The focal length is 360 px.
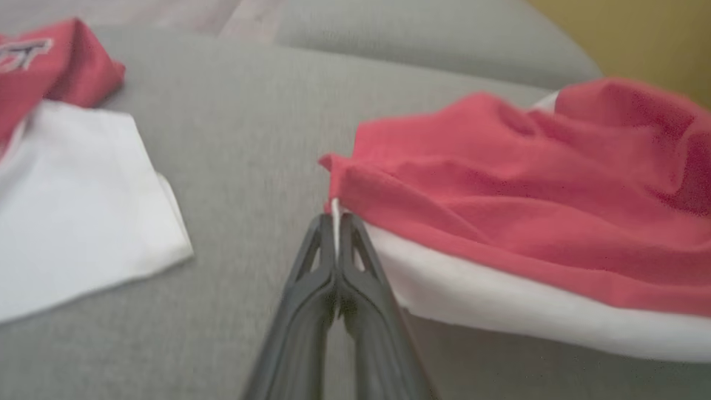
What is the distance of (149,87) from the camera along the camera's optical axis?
0.821 feet

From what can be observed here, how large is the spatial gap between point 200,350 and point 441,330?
9.9 centimetres

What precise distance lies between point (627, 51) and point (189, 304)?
0.786 meters

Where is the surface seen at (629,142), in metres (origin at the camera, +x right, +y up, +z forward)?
(0.147, 0.031, 0.198)

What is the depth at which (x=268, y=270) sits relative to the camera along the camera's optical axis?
0.162 m

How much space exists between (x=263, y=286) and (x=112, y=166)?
101mm

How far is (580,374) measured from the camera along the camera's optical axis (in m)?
0.158

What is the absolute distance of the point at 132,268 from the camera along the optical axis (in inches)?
5.80

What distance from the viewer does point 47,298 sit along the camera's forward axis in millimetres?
134

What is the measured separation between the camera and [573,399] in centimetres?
15.1

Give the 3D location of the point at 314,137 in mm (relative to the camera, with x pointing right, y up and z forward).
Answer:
(-27, 41, 236)

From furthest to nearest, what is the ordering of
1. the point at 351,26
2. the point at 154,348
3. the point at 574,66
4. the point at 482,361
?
the point at 574,66
the point at 351,26
the point at 482,361
the point at 154,348

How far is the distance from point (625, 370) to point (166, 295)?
7.95 inches

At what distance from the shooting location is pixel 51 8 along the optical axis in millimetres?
1101

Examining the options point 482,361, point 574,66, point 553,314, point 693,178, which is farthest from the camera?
point 574,66

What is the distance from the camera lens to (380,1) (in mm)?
571

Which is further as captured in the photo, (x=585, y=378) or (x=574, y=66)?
(x=574, y=66)

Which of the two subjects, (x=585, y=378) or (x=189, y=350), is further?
(x=585, y=378)

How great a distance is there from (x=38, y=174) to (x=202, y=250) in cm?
9.9

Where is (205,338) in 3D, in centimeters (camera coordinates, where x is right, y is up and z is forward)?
(-5.8, -5.4, 13.8)

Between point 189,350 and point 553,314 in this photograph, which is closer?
point 553,314

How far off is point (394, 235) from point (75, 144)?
17.6 centimetres

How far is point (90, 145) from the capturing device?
0.583ft
